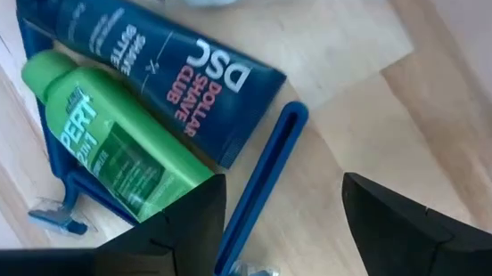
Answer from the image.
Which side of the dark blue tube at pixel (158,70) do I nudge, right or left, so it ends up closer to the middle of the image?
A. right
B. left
B
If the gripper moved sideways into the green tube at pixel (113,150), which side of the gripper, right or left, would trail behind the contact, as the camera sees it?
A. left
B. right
B
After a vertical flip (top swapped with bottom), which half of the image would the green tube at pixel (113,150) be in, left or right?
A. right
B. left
B
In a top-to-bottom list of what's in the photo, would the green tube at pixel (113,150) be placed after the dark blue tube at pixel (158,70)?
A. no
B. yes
B
